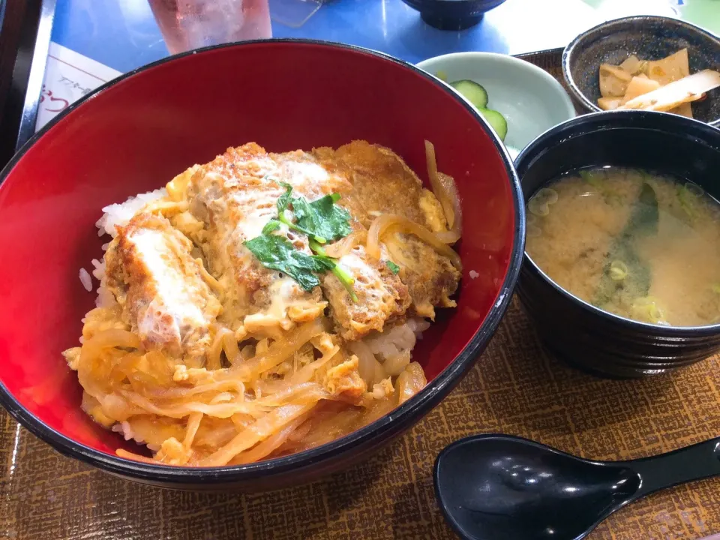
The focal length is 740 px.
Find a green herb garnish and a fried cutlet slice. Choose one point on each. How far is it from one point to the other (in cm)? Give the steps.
Green herb garnish: pixel (316, 232), depth: about 24.6 cm
Fried cutlet slice: pixel (239, 222), depth: about 24.6 cm
Difference across the image: about 2.6 cm
Depth difference = 24.6 - 24.6 = 0.0 cm
Distance = sqrt(difference across the image^2 + depth difference^2) = sqrt(2.6^2 + 0.0^2) = 2.6 cm
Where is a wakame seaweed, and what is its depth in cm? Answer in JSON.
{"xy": [627, 251], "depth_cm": 28.3}
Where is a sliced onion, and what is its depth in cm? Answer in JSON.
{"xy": [445, 196], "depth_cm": 27.3}
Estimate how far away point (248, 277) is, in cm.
23.5
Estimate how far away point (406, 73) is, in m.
0.268
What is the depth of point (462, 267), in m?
0.263
